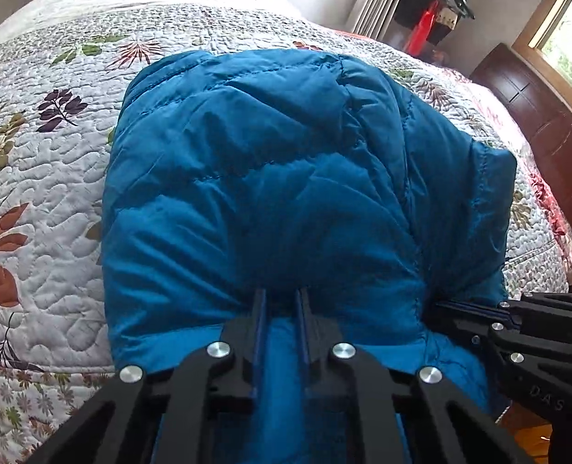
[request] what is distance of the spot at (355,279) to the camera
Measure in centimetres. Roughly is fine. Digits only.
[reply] 12
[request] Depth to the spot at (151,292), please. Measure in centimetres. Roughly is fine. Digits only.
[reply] 10
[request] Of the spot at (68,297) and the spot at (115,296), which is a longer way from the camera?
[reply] spot at (68,297)
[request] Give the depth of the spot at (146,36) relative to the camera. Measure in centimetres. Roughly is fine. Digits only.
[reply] 33
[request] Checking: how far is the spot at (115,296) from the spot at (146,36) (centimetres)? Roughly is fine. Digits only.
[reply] 43
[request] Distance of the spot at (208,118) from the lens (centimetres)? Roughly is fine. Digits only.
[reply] 13
